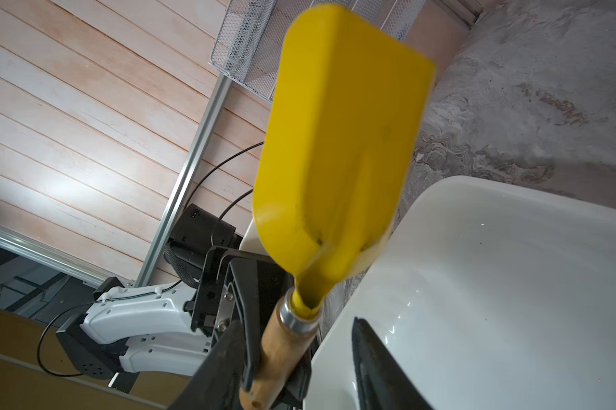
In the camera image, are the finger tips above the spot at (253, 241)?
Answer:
no
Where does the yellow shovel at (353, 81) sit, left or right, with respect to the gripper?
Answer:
right
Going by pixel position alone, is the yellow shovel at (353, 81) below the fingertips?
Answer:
no
